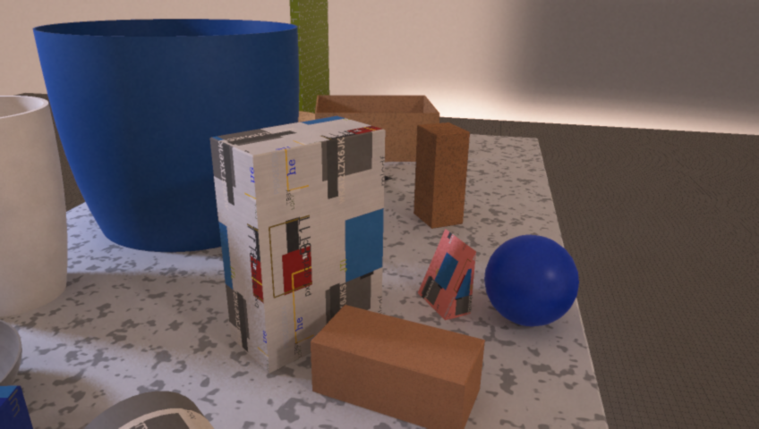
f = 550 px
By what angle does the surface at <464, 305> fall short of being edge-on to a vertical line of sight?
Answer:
0°
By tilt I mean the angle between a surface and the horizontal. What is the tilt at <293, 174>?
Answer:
90°
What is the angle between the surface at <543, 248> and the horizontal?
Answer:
19°
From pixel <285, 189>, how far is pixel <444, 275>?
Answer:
6in
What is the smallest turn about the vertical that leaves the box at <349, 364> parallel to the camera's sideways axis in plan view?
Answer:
23°
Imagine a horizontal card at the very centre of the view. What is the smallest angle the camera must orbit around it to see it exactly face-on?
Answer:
67°
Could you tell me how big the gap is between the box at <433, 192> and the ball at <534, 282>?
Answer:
6in
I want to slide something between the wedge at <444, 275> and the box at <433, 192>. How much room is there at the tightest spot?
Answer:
5in
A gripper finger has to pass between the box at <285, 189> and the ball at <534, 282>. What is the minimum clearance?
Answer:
3in
